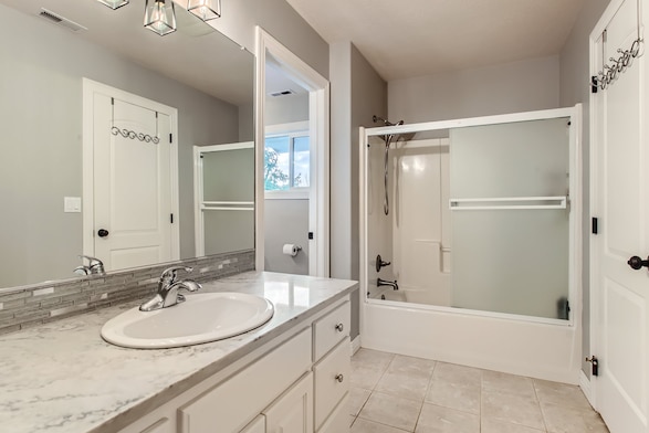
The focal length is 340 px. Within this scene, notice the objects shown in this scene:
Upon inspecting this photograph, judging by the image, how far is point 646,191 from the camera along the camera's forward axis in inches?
53.2

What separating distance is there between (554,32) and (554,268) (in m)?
1.73

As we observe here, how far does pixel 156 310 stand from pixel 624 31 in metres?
2.23

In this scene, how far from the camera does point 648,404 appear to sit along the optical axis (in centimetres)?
134

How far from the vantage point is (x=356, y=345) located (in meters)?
2.74

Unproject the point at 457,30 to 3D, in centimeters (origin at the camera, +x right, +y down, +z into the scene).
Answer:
(98, -137, 250)

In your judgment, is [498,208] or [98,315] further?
[498,208]

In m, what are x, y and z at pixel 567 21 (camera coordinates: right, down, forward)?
(1.68, -1.35, 2.36)

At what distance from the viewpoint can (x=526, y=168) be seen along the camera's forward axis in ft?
8.00

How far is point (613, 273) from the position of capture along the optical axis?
1697 mm

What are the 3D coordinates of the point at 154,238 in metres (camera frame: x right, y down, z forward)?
(-0.66, 0.08, 1.32)

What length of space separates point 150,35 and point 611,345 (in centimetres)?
250

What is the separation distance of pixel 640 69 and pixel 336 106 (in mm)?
1731

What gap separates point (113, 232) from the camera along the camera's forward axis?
1.16 m

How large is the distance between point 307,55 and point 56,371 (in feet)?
7.30

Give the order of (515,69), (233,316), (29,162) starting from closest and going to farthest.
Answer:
(29,162) < (233,316) < (515,69)

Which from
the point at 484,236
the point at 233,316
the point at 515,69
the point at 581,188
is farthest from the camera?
the point at 515,69

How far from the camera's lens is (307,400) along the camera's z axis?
3.70ft

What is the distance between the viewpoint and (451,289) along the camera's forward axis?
268 cm

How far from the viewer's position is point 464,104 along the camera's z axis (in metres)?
3.23

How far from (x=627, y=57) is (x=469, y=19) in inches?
44.5

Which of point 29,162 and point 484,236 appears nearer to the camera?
point 29,162
